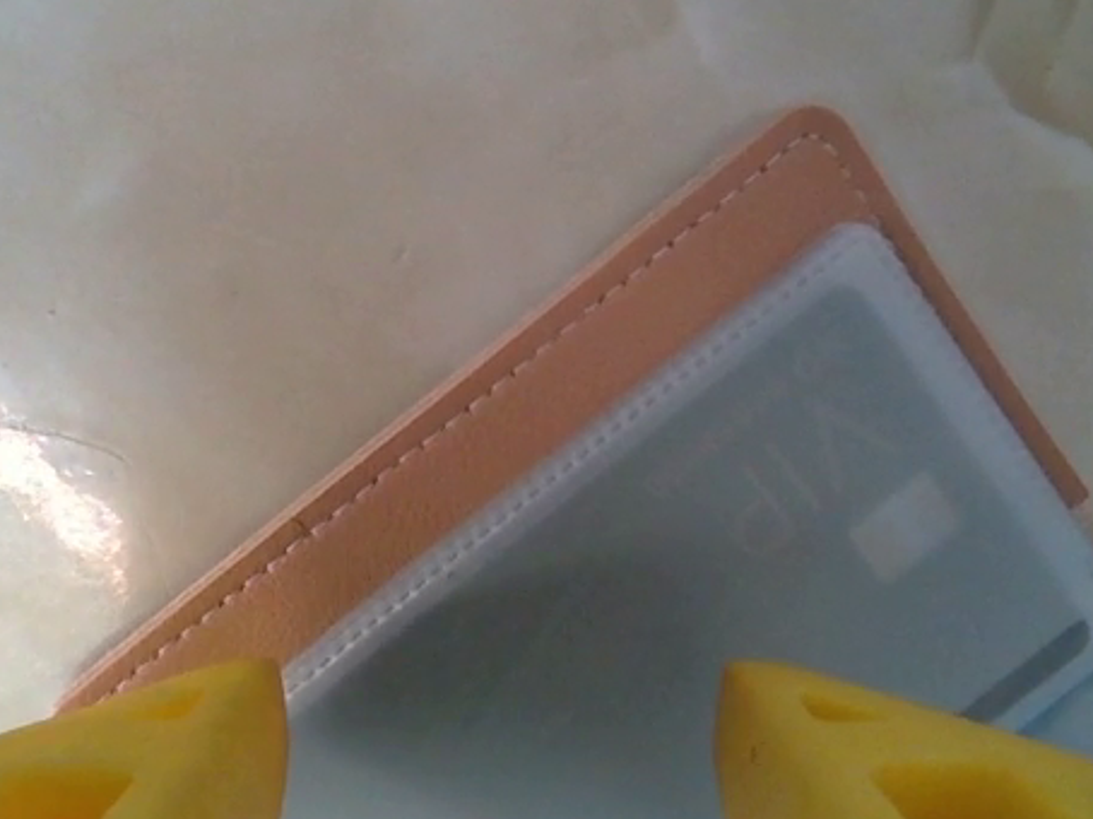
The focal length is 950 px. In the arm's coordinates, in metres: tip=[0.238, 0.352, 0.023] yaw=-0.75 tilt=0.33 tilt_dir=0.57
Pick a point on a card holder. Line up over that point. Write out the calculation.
Card holder: pixel (523, 437)
Going straight down, the gripper lands at: (500, 681)
Gap right in the image ≈ 0.002 m
Gap up in the image ≈ 0.025 m
Image right, in the arm's axes = (cos(yaw), sin(yaw)) = (cos(-0.75), sin(-0.75)) = (0.732, -0.682)
Image up, in the arm's axes = (-sin(yaw), cos(yaw)) = (0.682, 0.732)
Move = gap right * image right + gap up * image up = 0.002 * (0.732, -0.682) + 0.025 * (0.682, 0.732) = (0.019, 0.017) m
Goal = tip + move = (0.238, 0.352) + (0.019, 0.017) = (0.257, 0.369) m
Distance to move = sqrt(0.019^2 + 0.017^2) = 0.025 m
Lined up before moving (within 0.02 m)? 0.025 >= 0.02, so no
